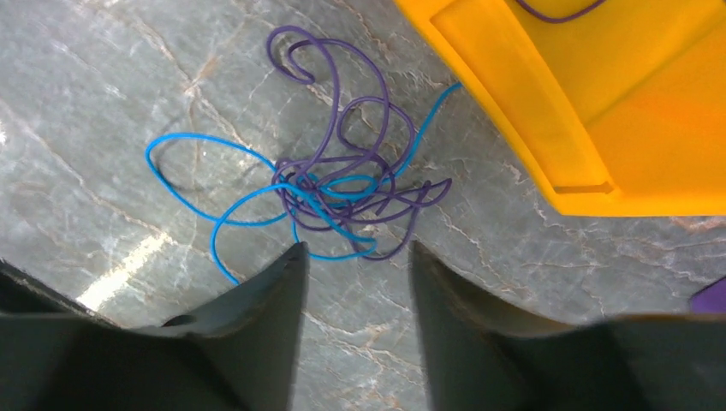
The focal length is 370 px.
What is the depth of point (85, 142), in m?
0.162
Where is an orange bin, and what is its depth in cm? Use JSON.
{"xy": [598, 87], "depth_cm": 16.5}
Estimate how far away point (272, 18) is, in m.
0.145
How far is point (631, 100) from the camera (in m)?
0.166
